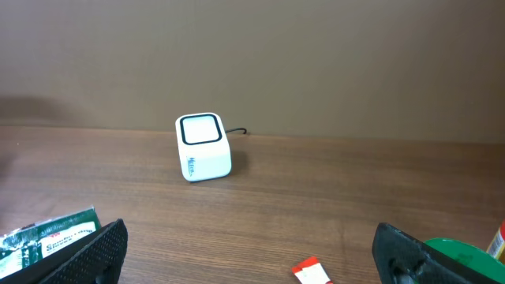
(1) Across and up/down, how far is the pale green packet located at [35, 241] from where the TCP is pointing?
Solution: Roughly 0.274 meters left and 0.178 meters down.
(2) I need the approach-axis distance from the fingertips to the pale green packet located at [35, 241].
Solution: Around 0.167 meters to go.
